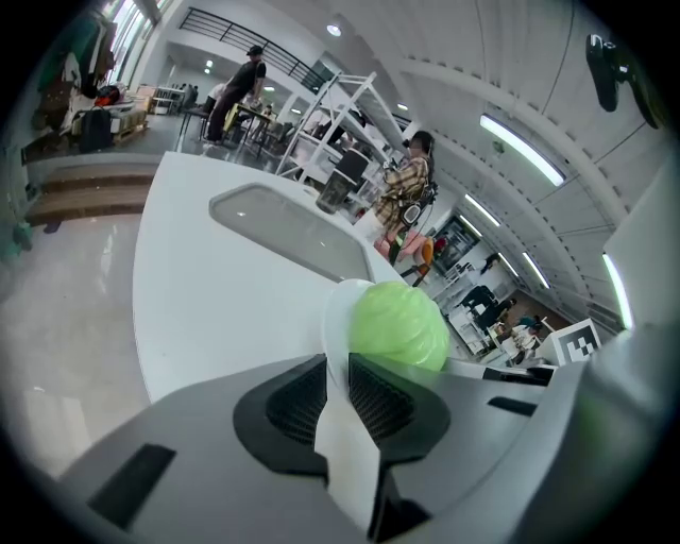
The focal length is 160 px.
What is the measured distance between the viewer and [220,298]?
0.151 meters

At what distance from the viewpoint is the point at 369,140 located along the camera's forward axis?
5.827 ft

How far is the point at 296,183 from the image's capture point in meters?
0.627

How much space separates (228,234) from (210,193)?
0.436 ft

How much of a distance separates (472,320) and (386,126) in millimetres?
3747

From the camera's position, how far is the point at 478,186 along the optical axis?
9.534ft

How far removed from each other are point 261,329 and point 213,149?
118.64 inches

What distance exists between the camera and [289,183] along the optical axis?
1.852 ft

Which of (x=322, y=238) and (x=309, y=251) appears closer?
(x=309, y=251)

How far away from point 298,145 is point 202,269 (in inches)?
90.76

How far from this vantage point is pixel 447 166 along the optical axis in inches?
129.11

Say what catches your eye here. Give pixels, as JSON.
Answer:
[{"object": "cabbage", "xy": [398, 328]}]

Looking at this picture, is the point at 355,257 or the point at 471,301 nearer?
the point at 355,257

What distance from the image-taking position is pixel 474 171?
8.428 feet

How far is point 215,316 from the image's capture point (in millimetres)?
135

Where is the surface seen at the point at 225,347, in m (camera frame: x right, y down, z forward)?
(-0.104, 0.069, 0.123)

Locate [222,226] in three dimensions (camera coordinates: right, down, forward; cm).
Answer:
(-18.3, -7.4, 21.7)

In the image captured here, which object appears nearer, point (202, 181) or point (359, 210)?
point (202, 181)
